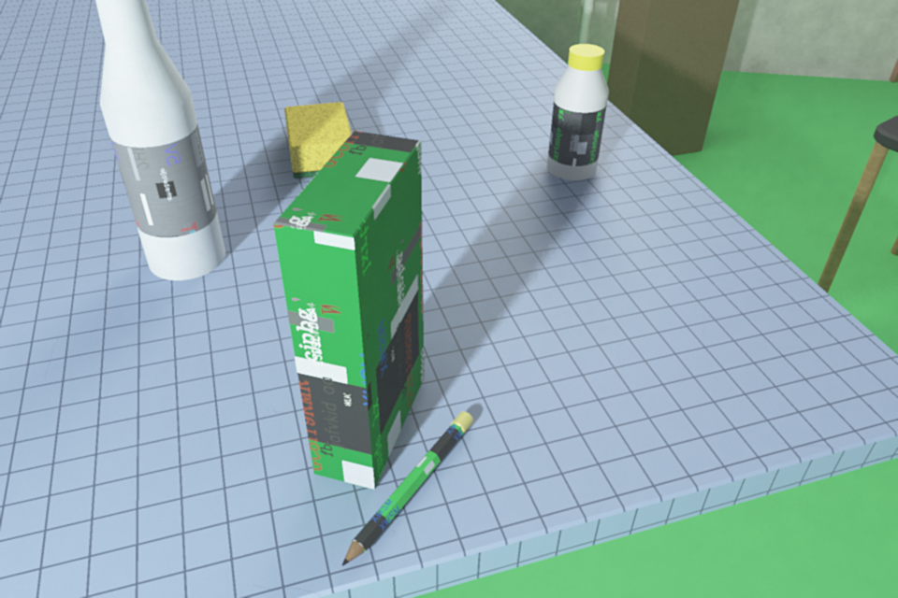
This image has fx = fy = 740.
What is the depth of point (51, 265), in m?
0.59
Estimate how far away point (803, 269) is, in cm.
188.5
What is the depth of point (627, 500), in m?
0.43
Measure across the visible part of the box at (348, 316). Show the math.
True size ~ 19.4 cm
Edge pixels: (346, 139), (351, 483)
Apparent size = sqrt((351 - 346)**2 + (483 - 139)**2) = 344 px
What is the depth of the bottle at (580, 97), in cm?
66.9
